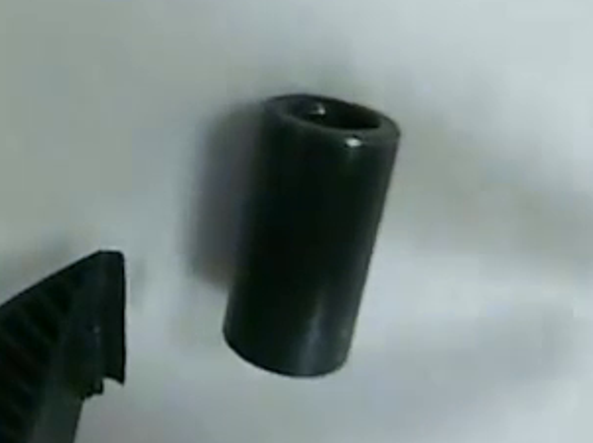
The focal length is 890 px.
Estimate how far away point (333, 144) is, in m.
0.10
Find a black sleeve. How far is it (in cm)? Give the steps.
Pixel: (312, 237)
Endpoints: (280, 374), (335, 98)
Apparent span = sqrt((335 - 280)^2 + (374 - 98)^2) = 281 px
Actual span ≈ 3.6 cm
Distance = focal length * actual span / apparent span = 890 * 3.6 / 281 = 11.4 cm
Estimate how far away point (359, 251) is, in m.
0.11
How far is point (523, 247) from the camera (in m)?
0.12
